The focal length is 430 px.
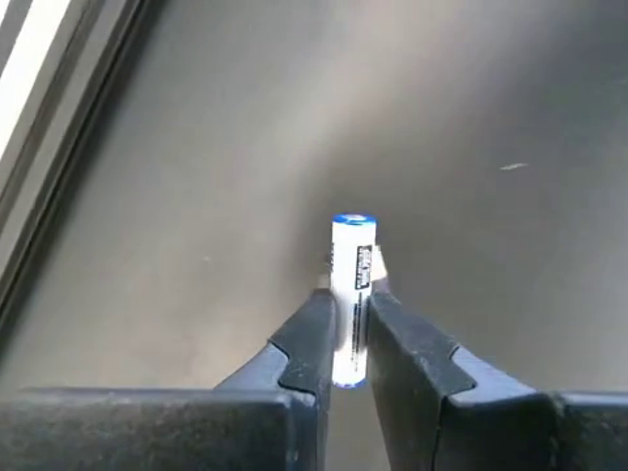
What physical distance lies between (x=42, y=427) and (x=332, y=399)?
167 mm

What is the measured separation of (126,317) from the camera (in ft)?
0.620

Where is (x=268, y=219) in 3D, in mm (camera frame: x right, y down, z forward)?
(-19, -7, 182)

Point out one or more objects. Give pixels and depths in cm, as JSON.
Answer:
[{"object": "white battery", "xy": [352, 298], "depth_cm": 10.3}]

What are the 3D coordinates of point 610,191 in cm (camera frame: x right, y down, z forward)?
(12.3, -1.8, 17.5)

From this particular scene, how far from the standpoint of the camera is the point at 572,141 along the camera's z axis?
0.174 m

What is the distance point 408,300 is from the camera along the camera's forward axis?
0.183m

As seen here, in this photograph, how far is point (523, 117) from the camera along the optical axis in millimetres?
173

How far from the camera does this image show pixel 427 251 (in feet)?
0.592

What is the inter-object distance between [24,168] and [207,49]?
8.7 centimetres

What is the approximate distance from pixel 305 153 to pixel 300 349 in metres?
0.119

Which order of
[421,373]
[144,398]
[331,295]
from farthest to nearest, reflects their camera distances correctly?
[331,295] > [421,373] > [144,398]

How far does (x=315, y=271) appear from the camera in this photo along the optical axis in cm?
18.3

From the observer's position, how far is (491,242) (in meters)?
0.179

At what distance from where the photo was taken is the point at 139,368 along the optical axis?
19.1 centimetres

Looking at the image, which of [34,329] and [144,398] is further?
[34,329]

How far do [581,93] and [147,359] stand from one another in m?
0.218

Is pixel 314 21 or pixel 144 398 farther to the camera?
pixel 314 21
